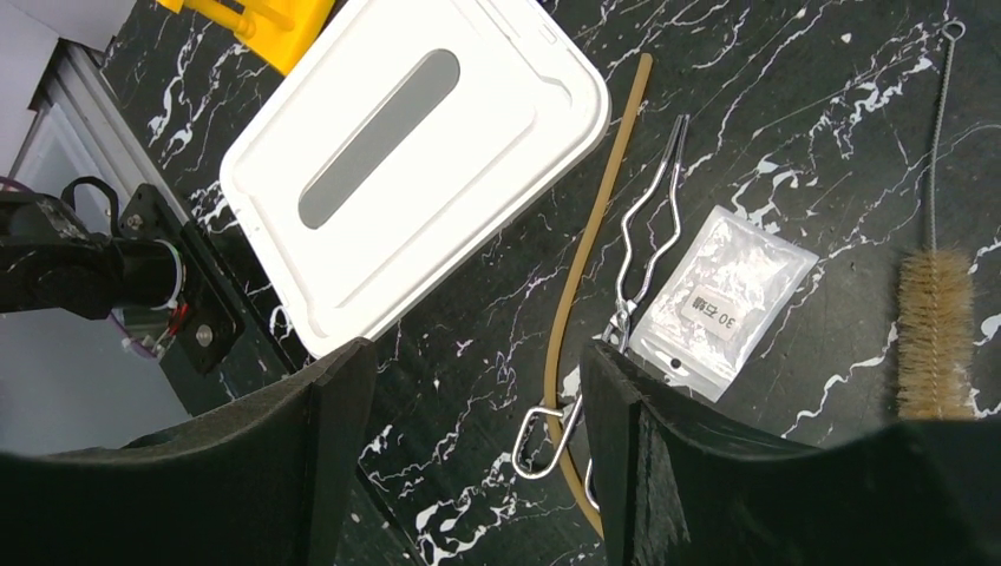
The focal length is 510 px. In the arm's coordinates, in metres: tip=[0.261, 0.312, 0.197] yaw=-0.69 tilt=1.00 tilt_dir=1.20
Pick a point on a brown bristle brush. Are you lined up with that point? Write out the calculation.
Brown bristle brush: pixel (936, 288)
Going straight down, the gripper lands at: (614, 331)
Error right in the picture ≈ 0.153 m
Error up in the picture ≈ 0.022 m
Picture right, in the arm's axes = (cos(yaw), sin(yaw)) = (cos(-0.69), sin(-0.69)) = (0.771, -0.637)
Picture up, in the arm's axes = (-sin(yaw), cos(yaw)) = (0.637, 0.771)
Move = error right × picture right + error up × picture up = 0.153 × (0.771, -0.637) + 0.022 × (0.637, 0.771) = (0.132, -0.080) m
Goal = tip + move = (0.261, 0.312) + (0.132, -0.080) = (0.393, 0.232) m
Length of the move = √(0.132² + (-0.080)²) = 0.154 m
Lined up (within 0.02 m)? 0.154 ≥ 0.02, so no
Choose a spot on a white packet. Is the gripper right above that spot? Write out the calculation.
White packet: pixel (741, 270)
Going straight down, the gripper lands at: (614, 331)
Error right in the picture ≈ 0.071 m
Error up in the picture ≈ 0.034 m
Picture right, in the arm's axes = (cos(yaw), sin(yaw)) = (cos(-0.69), sin(-0.69)) = (0.771, -0.637)
Picture up, in the arm's axes = (-sin(yaw), cos(yaw)) = (0.637, 0.771)
Move = error right × picture right + error up × picture up = 0.071 × (0.771, -0.637) + 0.034 × (0.637, 0.771) = (0.076, -0.019) m
Goal = tip + move = (0.261, 0.312) + (0.076, -0.019) = (0.337, 0.293) m
Length of the move = √(0.076² + (-0.019)²) = 0.078 m
Lined up (within 0.02 m)? 0.078 ≥ 0.02, so no
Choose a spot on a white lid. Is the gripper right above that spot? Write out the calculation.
White lid: pixel (436, 111)
Going straight down, the gripper lands at: (614, 331)
Error right in the picture ≈ -0.115 m
Error up in the picture ≈ 0.150 m
Picture right, in the arm's axes = (cos(yaw), sin(yaw)) = (cos(-0.69), sin(-0.69)) = (0.771, -0.637)
Picture up, in the arm's axes = (-sin(yaw), cos(yaw)) = (0.637, 0.771)
Move = error right × picture right + error up × picture up = -0.115 × (0.771, -0.637) + 0.150 × (0.637, 0.771) = (0.007, 0.189) m
Goal = tip + move = (0.261, 0.312) + (0.007, 0.189) = (0.268, 0.501) m
Length of the move = √(0.007² + 0.189²) = 0.189 m
Lined up (within 0.02 m)? 0.189 ≥ 0.02, so no
